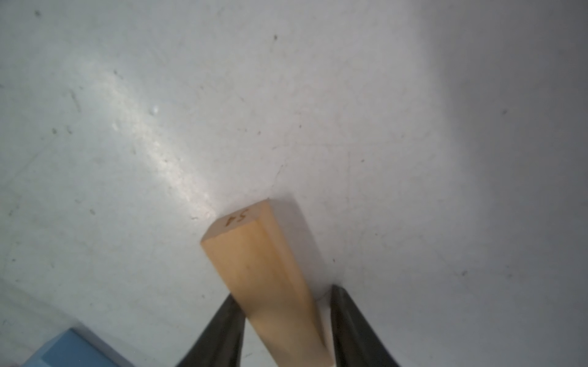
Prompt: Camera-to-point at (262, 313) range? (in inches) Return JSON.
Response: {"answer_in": 2.9}

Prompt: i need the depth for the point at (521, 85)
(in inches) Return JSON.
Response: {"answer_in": 2.5}

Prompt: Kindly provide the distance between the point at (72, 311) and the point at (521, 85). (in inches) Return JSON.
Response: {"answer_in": 8.2}

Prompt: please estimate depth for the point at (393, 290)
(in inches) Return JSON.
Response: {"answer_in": 3.6}

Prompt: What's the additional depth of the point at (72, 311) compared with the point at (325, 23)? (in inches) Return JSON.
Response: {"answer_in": 1.8}

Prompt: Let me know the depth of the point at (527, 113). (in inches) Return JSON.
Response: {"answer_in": 2.6}

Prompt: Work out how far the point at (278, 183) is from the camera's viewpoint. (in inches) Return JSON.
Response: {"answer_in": 3.0}

